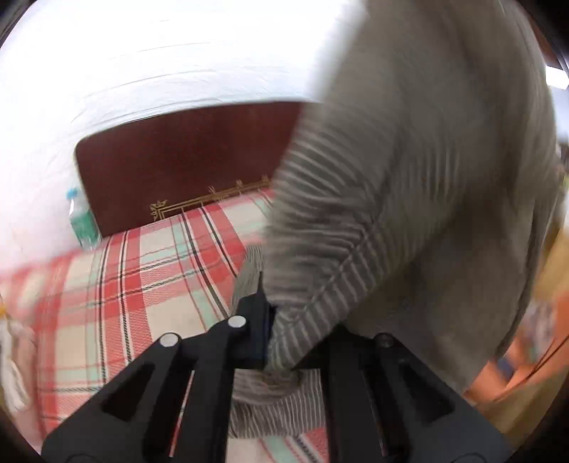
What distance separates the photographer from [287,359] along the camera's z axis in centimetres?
6.8

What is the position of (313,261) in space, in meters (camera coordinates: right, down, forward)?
(0.011, 0.010, 0.068)

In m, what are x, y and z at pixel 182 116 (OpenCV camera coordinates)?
(-0.225, -0.266, 0.429)

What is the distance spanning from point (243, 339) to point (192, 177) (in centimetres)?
50.2

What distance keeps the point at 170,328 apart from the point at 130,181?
357 mm

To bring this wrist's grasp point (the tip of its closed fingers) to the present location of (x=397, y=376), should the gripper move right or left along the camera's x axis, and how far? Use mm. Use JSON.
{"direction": "right", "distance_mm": 35}

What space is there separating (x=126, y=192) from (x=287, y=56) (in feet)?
1.824

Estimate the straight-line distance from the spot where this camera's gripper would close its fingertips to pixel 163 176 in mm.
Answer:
465

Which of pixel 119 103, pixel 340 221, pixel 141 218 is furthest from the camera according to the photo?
pixel 141 218

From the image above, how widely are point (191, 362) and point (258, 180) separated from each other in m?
0.555

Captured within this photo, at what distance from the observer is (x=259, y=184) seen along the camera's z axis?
1.951 ft

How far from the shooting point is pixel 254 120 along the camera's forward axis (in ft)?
1.662

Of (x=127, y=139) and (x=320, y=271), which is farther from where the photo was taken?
(x=127, y=139)

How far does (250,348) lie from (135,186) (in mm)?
518

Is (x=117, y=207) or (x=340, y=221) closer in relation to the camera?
(x=340, y=221)

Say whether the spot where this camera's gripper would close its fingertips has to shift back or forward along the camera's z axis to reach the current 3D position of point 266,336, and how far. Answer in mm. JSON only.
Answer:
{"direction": "back", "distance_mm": 55}

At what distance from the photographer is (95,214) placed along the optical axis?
40.4 centimetres

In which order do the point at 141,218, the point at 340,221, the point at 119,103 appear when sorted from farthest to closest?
the point at 141,218
the point at 119,103
the point at 340,221

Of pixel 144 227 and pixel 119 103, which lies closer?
pixel 119 103

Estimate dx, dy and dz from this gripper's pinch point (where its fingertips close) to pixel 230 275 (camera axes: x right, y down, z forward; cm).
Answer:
(-8.5, 4.4, 24.2)

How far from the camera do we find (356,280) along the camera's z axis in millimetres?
67

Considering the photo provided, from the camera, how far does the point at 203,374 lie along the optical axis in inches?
2.06

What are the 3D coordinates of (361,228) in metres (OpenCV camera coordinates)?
(0.025, 0.000, 0.064)

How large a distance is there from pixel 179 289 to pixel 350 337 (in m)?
0.344

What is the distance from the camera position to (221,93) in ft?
1.472

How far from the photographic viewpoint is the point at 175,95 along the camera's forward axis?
40.3 centimetres

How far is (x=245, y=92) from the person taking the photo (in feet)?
1.556
